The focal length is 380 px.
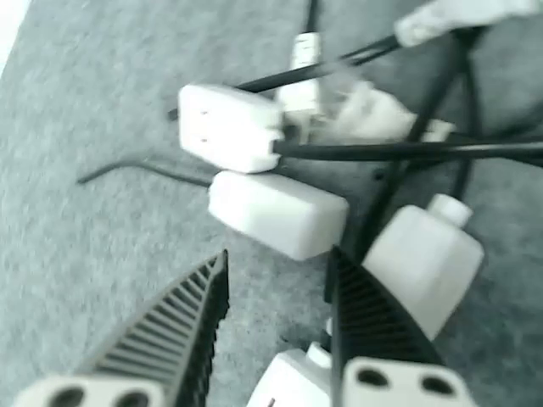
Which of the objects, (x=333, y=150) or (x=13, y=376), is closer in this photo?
(x=333, y=150)

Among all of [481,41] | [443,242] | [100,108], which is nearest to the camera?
[443,242]

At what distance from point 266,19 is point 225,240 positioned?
106mm

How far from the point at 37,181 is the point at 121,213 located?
0.104m

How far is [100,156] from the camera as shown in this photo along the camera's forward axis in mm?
243

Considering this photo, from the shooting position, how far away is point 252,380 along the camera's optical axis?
164 millimetres

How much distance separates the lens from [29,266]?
0.899ft

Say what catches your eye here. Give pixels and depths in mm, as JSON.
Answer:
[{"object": "white socket block", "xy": [277, 212], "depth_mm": 137}, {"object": "slotted socket", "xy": [224, 127], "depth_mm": 155}]

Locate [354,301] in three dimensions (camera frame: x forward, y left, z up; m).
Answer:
(0.099, -0.022, -0.025)

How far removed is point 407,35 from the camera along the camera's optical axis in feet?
0.454

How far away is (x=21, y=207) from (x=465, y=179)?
30.1 cm

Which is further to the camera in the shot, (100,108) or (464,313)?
(100,108)

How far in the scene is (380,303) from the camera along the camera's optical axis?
98 mm

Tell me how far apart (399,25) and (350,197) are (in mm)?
66

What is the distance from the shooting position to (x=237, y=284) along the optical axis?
174mm

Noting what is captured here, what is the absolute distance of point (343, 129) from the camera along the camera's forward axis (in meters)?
0.150

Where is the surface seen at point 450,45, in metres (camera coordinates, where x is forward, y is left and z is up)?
(0.135, -0.063, 0.056)

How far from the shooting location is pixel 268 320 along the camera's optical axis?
0.163m
